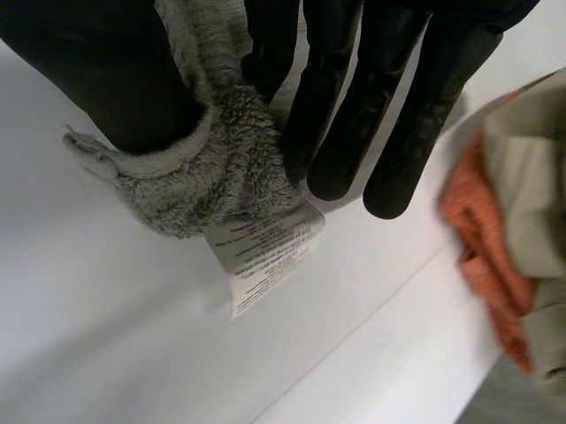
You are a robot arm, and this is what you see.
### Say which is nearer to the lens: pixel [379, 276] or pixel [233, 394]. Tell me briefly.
Between pixel [379, 276] and pixel [233, 394], the one more in the foreground is pixel [233, 394].

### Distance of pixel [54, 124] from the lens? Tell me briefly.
Pixel [54, 124] sits 5.4 inches from the camera.

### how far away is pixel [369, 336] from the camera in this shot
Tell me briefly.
Pixel [369, 336] appears at a camera distance of 8.8 inches.

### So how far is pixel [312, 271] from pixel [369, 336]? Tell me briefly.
The actual distance between pixel [312, 271] and pixel [369, 336] is close to 2.5 inches.

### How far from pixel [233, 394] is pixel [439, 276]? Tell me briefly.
A string stretched from pixel [439, 276] to pixel [233, 394] would measure 7.1 inches.

